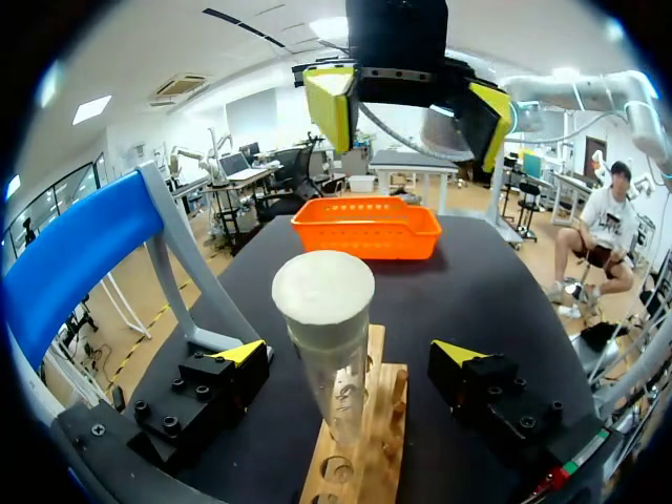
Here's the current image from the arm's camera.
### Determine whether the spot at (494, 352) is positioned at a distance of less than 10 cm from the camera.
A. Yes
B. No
B.

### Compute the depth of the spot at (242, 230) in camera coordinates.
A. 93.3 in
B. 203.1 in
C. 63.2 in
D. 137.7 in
A.

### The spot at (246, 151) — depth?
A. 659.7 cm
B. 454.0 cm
B.

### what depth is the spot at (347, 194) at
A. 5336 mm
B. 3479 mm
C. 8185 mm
B.

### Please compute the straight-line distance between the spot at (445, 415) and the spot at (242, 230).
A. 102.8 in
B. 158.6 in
A.

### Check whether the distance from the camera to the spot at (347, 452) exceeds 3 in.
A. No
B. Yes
B.

